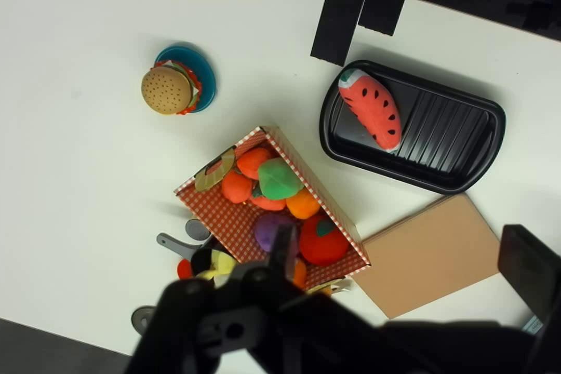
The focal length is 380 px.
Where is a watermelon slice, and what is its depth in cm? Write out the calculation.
Pixel: (365, 95)
Edges: (358, 119), (391, 94)
Span in pixels = √((391 − 358)² + (119 − 94)²) = 41 px
Physical span ≈ 5.6 cm
Depth = focal length × physical span ÷ span in pixels = 380 × 5.6 ÷ 41 = 51.9 cm
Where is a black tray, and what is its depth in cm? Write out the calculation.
Pixel: (453, 122)
Edges: (394, 178), (426, 80)
Span in pixels = √((426 − 394)² + (178 − 80)²) = 103 px
Physical span ≈ 14.9 cm
Depth = focal length × physical span ÷ span in pixels = 380 × 14.9 ÷ 103 = 55.0 cm
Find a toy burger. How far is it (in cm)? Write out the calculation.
Pixel: (178, 86)
Edges: (142, 80), (214, 80)
Span in pixels = 214 − 142 = 72 px
Physical span ≈ 9.8 cm
Depth = focal length × physical span ÷ span in pixels = 380 × 9.8 ÷ 72 = 51.7 cm
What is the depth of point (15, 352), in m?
1.222
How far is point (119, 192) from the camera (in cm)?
70.1
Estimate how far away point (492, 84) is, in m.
0.526
